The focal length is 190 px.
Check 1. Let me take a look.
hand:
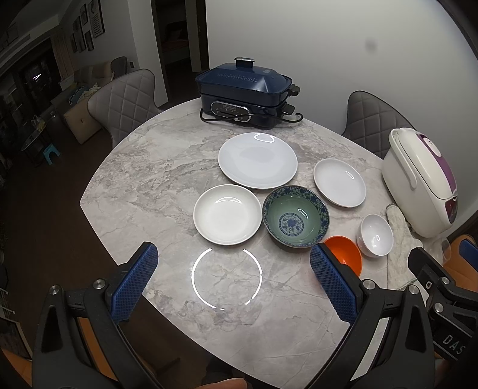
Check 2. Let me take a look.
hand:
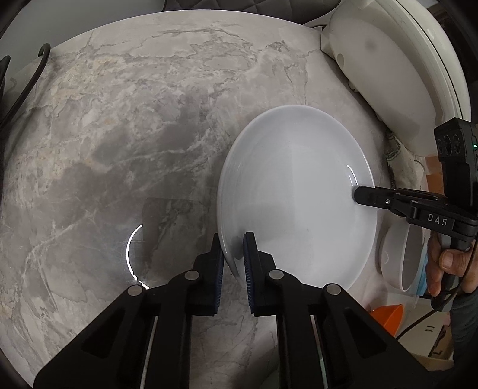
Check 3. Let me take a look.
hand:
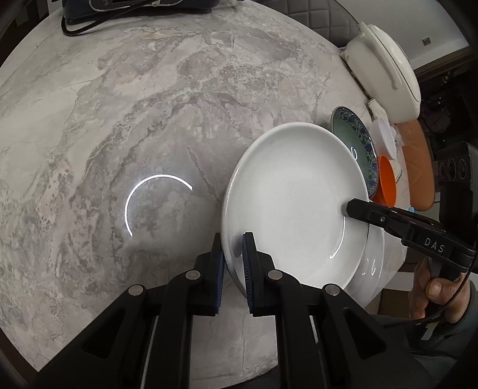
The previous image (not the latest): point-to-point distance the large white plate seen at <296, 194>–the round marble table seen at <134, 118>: 6.6 inches
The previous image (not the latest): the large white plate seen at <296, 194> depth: 6.4 inches
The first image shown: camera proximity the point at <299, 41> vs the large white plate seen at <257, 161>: The large white plate seen at <257, 161>
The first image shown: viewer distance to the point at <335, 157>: 22.0 inches
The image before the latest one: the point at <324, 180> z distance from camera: 6.8 inches
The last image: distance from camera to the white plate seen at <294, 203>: 6.0 inches
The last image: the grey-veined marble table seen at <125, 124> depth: 6.1 inches
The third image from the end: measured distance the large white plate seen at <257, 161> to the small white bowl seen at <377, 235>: 15.5 inches
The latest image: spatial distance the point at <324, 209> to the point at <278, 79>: 8.7 inches
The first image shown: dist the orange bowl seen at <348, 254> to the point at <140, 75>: 51.4 inches
